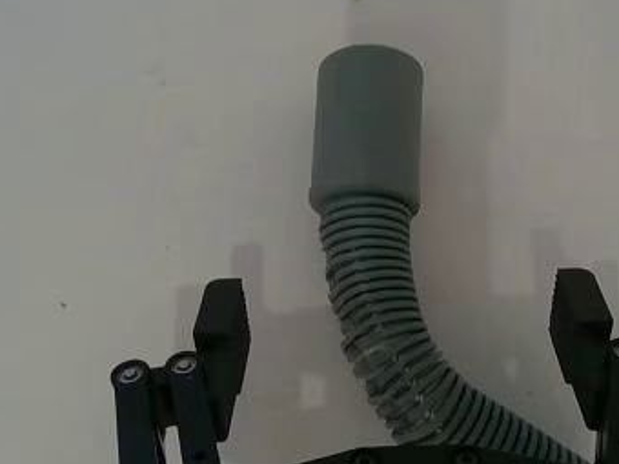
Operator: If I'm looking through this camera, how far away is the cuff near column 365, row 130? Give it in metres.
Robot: 0.173 m
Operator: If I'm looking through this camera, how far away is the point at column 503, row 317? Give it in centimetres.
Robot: 19.1 cm
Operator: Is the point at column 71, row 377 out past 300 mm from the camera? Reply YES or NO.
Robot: NO
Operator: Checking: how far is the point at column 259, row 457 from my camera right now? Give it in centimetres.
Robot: 19.0 cm
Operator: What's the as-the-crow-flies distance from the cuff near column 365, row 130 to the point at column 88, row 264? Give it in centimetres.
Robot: 8.7 cm
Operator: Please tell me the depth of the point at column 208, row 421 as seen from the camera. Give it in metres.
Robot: 0.146 m
